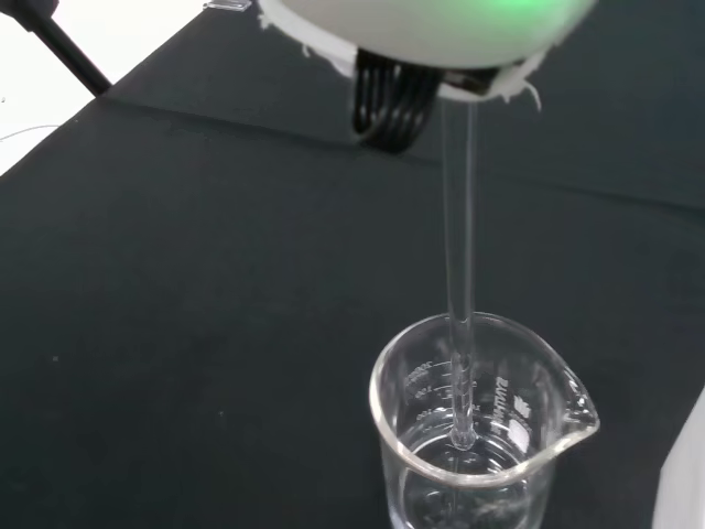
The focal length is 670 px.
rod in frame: YES
